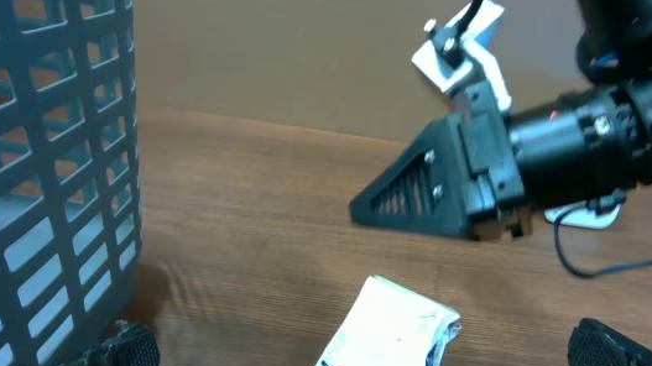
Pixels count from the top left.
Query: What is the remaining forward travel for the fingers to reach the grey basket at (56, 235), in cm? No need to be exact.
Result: 9 cm in the pointing direction.
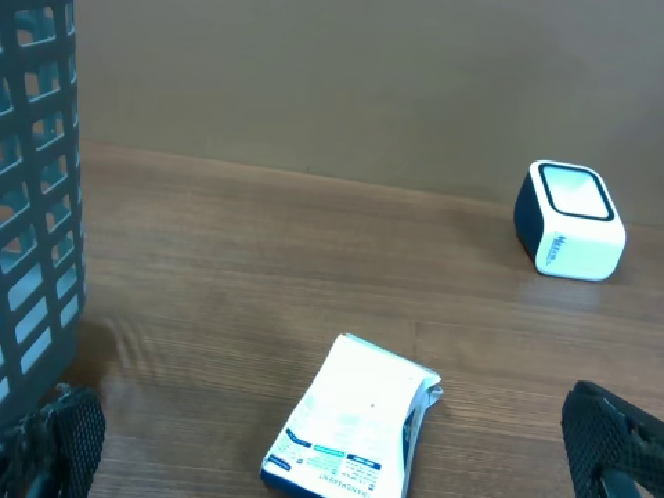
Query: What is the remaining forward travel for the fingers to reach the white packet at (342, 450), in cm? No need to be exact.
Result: 10 cm in the pointing direction.
